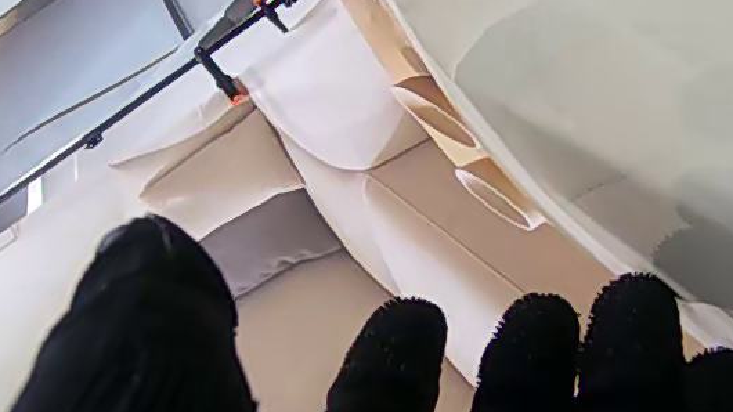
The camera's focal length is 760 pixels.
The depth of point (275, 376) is 58.2 cm.
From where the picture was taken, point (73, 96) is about 185.3 cm away.
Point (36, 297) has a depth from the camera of 88.7 cm.
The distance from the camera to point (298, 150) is 73.9 cm.
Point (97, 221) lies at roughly 95.2 cm from the camera.
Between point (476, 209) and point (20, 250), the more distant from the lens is point (20, 250).
